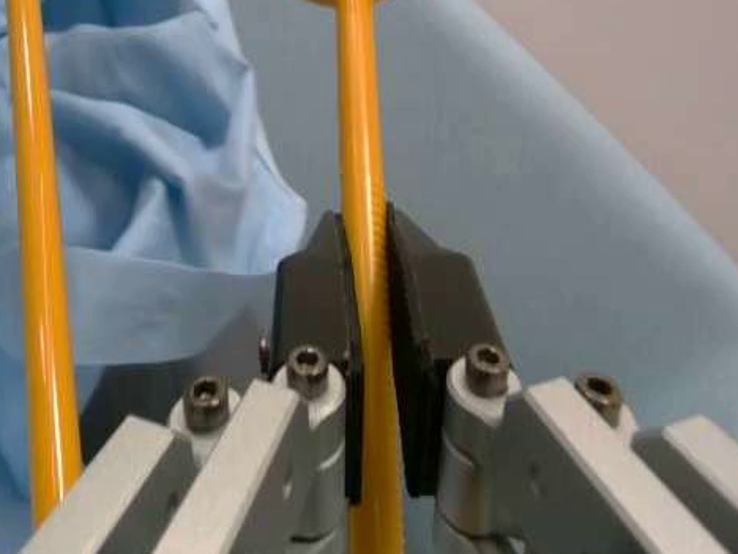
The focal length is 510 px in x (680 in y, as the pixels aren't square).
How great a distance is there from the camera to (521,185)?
21.29 inches

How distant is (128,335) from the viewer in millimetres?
181

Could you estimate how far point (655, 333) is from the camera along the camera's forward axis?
1.689ft

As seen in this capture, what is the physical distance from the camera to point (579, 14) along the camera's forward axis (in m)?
0.65

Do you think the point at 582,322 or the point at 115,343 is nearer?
the point at 115,343

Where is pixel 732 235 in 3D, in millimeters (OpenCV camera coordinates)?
(411, -36, 622)

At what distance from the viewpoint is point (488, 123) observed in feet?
1.80

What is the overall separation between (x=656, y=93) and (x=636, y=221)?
180mm

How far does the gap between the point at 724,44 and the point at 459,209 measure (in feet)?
1.11

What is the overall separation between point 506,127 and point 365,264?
1.523ft

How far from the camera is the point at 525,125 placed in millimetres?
542

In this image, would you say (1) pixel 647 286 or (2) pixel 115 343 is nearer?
(2) pixel 115 343

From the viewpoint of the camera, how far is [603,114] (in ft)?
2.12

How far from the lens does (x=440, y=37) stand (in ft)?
1.83

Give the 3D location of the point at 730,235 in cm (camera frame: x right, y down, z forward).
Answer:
(41.0, -3.6, 62.3)

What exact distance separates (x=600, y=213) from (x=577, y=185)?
0.03 metres

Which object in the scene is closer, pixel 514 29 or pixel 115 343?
pixel 115 343

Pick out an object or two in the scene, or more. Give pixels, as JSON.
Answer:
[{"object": "shirt", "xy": [145, 139]}]
